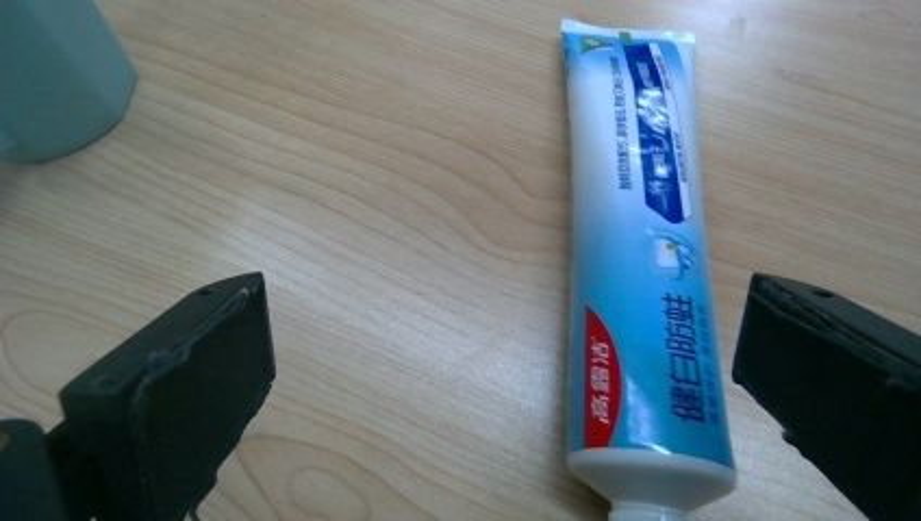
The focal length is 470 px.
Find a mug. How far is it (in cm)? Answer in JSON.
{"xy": [55, 74], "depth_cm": 17.5}
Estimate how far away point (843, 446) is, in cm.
6.3
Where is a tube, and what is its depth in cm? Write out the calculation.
Pixel: (639, 261)
Edges: (569, 271), (706, 269)
Size in pixels = sqrt((706 - 569)^2 + (271 - 269)^2) = 137 px
Actual size ≈ 3.7 cm
Distance from the camera = focal length * actual size / size in pixels = 470 * 3.7 / 137 = 12.7 cm
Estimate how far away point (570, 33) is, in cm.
20.7
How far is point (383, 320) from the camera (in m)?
0.158
